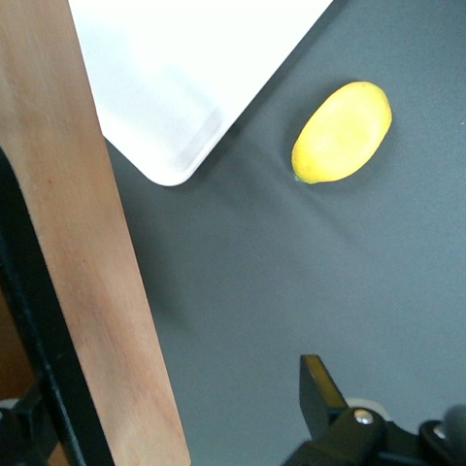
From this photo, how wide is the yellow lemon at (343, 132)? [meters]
The yellow lemon at (343, 132) is approximately 0.054 meters in width.
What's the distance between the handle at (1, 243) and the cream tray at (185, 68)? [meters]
Going straight from the handle at (1, 243) to the cream tray at (185, 68) covers 0.280 meters.
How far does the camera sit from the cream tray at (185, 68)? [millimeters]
Measured from the camera, the cream tray at (185, 68) is 329 millimeters away.
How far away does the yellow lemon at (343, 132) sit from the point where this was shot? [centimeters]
The camera sees the yellow lemon at (343, 132) at a depth of 27.2 centimeters.
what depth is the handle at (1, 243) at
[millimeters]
The distance from the camera to the handle at (1, 243) is 94 millimeters.
